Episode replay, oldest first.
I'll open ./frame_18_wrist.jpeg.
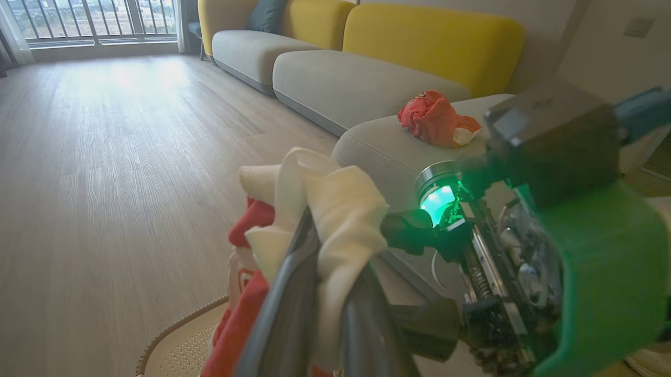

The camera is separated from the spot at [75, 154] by 1.1 metres.
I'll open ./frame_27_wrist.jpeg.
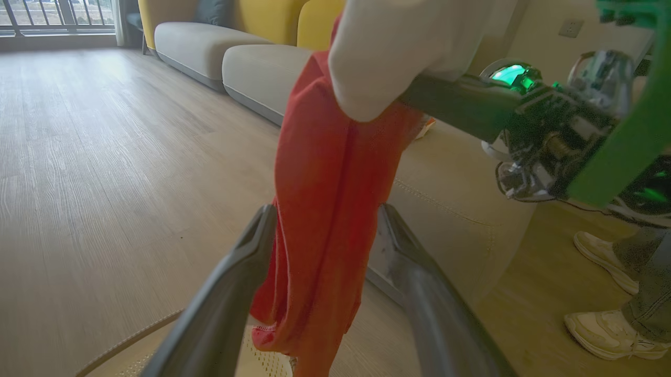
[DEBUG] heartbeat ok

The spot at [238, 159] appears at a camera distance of 1.1 metres.
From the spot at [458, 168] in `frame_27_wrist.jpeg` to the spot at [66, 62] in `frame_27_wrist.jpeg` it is 3.1 metres.
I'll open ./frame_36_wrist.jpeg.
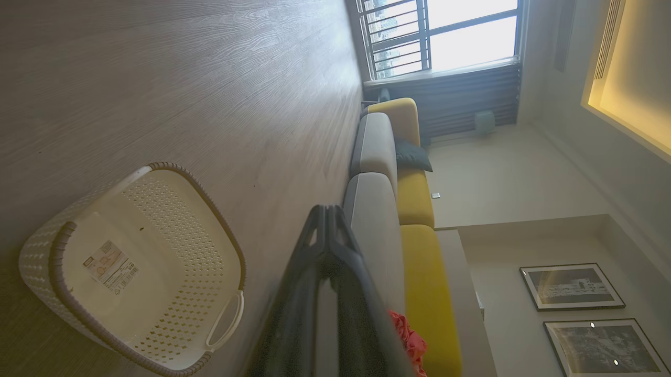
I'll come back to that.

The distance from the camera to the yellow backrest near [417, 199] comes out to 2.4 metres.
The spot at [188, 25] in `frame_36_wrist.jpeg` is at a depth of 0.7 metres.
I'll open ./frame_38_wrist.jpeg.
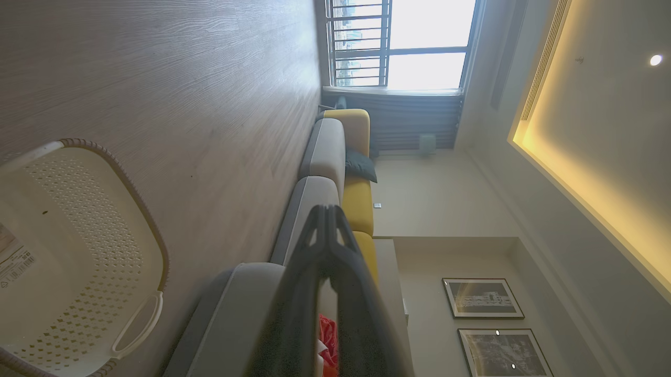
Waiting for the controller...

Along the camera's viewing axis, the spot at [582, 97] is 2.5 metres out.
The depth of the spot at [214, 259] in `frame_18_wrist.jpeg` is 0.7 metres.
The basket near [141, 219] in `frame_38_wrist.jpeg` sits 0.4 metres from the camera.
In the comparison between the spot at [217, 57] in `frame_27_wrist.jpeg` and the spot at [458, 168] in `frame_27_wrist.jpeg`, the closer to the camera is the spot at [458, 168] in `frame_27_wrist.jpeg`.
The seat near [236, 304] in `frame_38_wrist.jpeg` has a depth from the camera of 0.7 metres.
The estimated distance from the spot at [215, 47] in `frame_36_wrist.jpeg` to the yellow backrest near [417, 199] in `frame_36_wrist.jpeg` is 2.1 metres.
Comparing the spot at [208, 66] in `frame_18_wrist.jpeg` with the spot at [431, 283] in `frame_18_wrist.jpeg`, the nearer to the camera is the spot at [431, 283] in `frame_18_wrist.jpeg`.
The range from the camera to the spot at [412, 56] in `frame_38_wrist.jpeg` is 4.0 metres.
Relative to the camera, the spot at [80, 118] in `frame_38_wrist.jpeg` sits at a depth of 0.5 metres.
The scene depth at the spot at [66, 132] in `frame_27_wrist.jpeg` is 1.1 metres.
